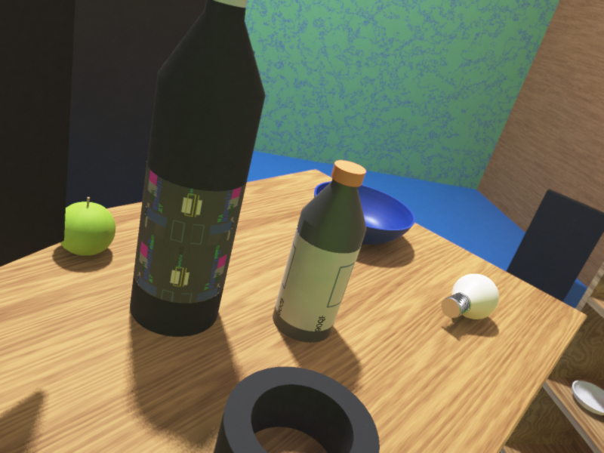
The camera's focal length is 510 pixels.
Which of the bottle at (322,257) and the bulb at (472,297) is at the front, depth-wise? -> bottle
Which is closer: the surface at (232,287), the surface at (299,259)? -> surface at (299,259)
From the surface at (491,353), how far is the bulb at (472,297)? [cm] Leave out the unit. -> 6.7
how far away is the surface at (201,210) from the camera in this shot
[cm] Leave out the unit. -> 42.4
